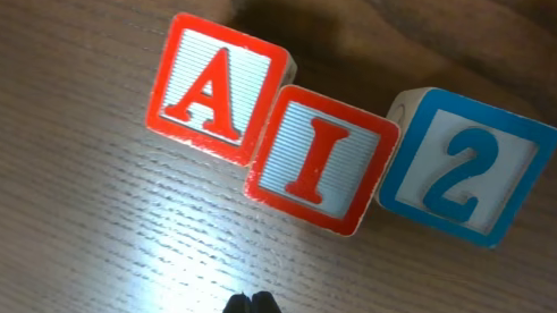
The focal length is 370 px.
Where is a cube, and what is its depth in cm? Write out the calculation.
Position in the image: (474, 149)
Edge pixels: (401, 142), (528, 191)
Span in the image = √((528 − 401)² + (191 − 142)²) = 136 px
Actual span ≈ 3.0 cm
Distance from the camera = focal length × actual span ÷ span in the image = 370 × 3.0 ÷ 136 = 8.2 cm
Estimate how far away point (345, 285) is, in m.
0.125
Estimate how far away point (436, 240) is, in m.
0.116
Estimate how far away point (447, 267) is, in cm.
11.7
